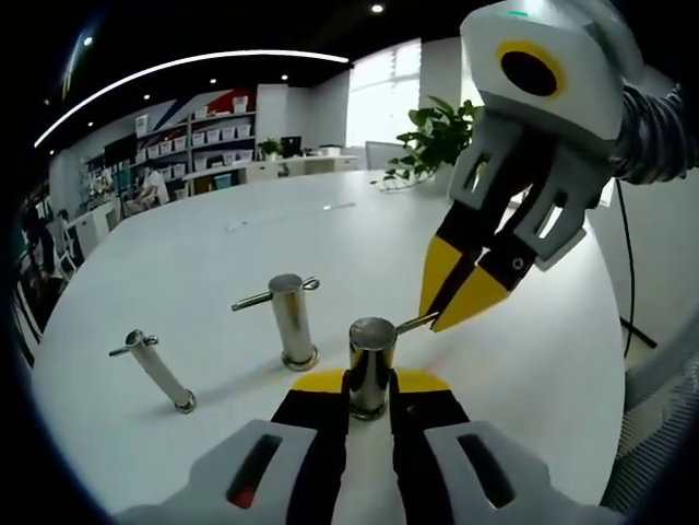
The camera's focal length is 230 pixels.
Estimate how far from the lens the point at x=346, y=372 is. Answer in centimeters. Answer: 9.7 centimeters
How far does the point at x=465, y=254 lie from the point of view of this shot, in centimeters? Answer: 11.4 centimeters
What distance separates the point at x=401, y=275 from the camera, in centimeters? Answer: 26.0 centimeters
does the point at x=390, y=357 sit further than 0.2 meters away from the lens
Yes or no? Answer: No
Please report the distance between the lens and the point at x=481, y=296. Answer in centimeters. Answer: 10.4 centimeters
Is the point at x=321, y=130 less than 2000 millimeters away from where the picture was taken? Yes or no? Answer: No
